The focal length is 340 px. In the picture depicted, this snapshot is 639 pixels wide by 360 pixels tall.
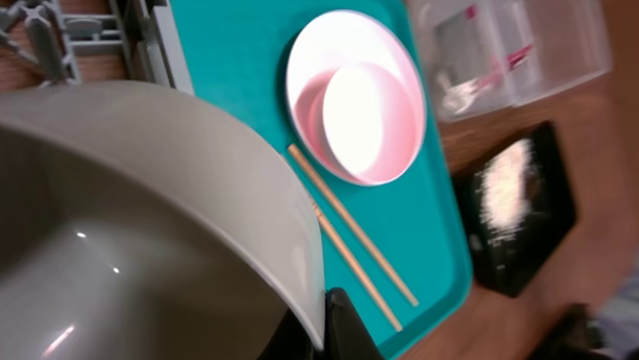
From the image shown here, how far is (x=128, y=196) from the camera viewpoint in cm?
11.6

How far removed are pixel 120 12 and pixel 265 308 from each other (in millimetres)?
246

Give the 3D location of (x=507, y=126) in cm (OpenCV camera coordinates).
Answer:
(30.7, -8.7, 54.8)

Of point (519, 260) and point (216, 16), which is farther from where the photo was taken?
point (519, 260)

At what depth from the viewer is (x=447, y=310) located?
41.2cm

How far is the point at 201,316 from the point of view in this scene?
0.421 ft

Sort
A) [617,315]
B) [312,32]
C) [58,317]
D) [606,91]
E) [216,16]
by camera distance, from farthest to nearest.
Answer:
[617,315] → [606,91] → [312,32] → [216,16] → [58,317]

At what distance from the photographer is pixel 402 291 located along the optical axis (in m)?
0.386

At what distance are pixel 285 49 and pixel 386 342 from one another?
328 mm

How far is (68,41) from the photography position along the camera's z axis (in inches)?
9.02

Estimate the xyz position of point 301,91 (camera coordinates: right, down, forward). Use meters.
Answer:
(-0.017, -0.086, 0.330)

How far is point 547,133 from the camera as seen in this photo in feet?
1.832

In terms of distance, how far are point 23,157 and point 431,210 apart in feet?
1.327

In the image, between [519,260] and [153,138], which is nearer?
[153,138]

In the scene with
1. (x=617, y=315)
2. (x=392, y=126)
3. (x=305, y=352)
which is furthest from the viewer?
(x=617, y=315)

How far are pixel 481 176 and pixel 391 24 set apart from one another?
248 mm

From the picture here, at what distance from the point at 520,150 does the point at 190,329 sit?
581mm

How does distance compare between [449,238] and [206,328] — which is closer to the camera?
[206,328]

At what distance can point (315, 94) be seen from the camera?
0.339 m

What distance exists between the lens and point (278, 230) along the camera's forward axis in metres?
0.073

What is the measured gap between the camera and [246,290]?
124mm

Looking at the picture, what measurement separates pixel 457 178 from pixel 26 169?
44.7cm

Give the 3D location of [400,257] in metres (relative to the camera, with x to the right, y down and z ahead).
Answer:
(0.095, 0.090, 0.393)
